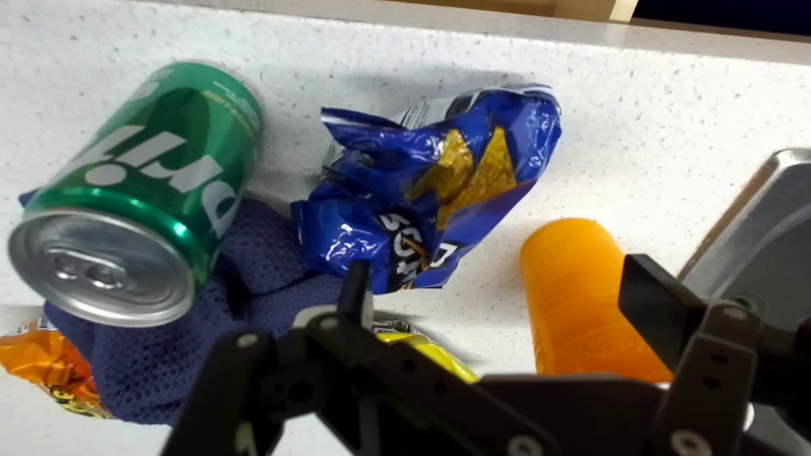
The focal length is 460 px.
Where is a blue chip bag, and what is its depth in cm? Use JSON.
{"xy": [432, 171], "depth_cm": 18.9}
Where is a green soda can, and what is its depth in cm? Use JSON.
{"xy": [114, 241], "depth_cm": 14.1}
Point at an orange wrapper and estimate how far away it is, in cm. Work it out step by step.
Pixel: (40, 358)
Endpoints: (14, 332), (99, 417)
Size in pixels = √((99 - 14)² + (417 - 332)²) = 120 px
True size ≈ 7.9 cm
Depth = focal length × true size / size in pixels = 460 × 7.9 / 120 = 30.3 cm
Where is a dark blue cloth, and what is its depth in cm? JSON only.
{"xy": [263, 287], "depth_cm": 23.8}
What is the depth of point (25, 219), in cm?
13.5
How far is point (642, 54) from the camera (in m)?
0.219
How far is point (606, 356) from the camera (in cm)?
21.0
